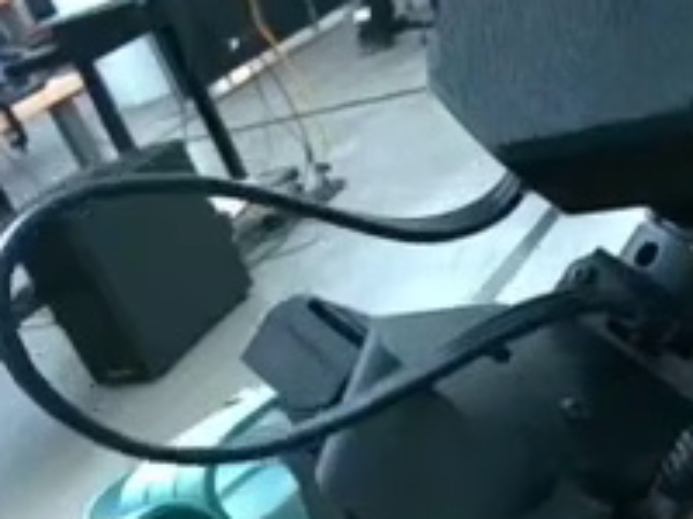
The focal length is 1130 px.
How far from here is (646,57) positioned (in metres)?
0.161

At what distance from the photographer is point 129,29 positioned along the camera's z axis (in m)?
4.604

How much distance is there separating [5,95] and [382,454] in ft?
13.638

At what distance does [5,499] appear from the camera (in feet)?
10.927

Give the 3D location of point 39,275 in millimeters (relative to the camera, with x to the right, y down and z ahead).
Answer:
(-924, 65, 3812)

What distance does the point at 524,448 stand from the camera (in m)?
0.237

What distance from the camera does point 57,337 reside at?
432.0cm

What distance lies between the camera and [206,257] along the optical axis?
4.015 metres

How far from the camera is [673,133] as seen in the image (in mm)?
159

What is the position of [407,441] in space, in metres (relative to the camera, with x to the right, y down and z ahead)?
(0.013, 0.040, 0.248)

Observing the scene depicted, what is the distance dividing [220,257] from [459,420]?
3.835m

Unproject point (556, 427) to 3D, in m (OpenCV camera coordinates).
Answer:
(0.045, 0.036, 0.238)

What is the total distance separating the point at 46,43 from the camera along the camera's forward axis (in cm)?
441.4

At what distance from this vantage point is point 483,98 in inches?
6.86
